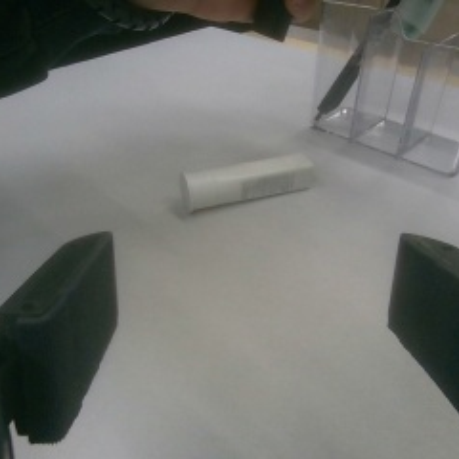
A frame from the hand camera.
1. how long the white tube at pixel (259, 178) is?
approximately 9.0 centimeters
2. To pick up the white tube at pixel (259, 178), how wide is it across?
approximately 2.3 centimeters
